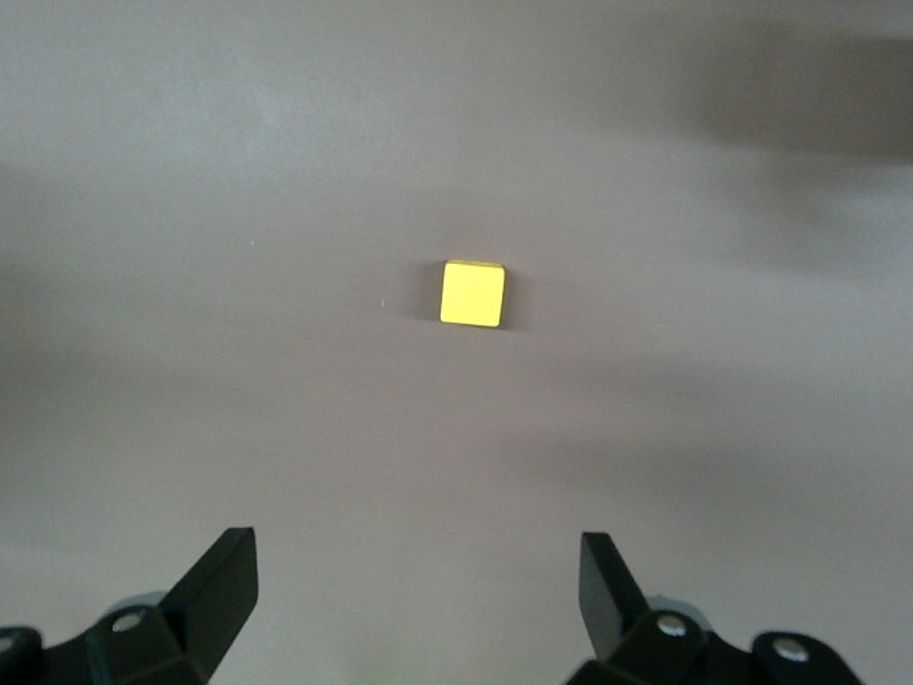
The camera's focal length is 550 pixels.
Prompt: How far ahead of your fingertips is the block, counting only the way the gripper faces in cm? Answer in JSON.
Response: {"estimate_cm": 30.6}

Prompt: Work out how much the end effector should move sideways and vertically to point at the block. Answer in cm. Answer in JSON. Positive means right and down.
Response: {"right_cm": 2.5, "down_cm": -6.5}

